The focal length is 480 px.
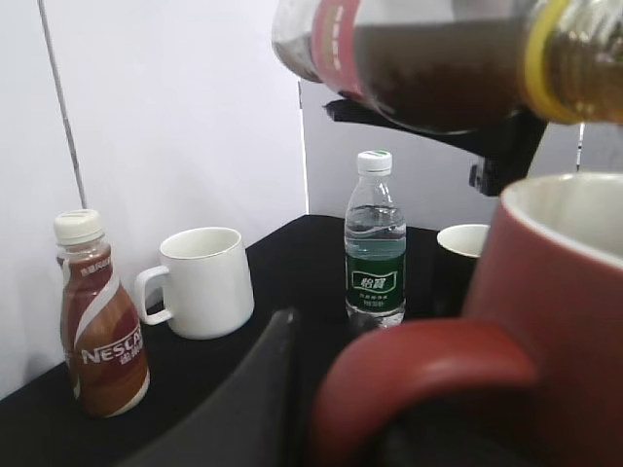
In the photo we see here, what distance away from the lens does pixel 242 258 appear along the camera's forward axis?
0.500 meters

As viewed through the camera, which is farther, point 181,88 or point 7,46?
point 181,88

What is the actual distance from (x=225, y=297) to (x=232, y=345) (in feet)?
0.156

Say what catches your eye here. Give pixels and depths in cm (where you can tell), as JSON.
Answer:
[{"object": "white mug", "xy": [204, 282], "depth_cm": 46.4}, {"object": "Nescafe bottle", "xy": [97, 321], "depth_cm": 36.0}, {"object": "handle", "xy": [418, 375]}]

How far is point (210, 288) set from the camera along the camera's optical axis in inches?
18.39

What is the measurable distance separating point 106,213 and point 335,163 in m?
0.404

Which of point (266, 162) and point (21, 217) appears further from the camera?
point (266, 162)

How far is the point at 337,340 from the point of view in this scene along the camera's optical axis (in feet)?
1.522

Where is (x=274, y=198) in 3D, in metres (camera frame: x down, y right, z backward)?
(-0.029, -0.057, -0.746)

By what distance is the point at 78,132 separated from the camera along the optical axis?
45.0cm

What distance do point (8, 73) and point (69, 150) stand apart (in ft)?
0.262

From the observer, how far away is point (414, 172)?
0.736 m

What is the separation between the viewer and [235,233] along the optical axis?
51.9cm

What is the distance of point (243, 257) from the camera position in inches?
19.86

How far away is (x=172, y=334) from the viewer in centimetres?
49.0

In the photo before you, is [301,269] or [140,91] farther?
[301,269]

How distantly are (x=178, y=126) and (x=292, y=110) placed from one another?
0.245m

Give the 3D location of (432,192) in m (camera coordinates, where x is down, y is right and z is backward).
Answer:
(-0.039, 0.185, -0.732)
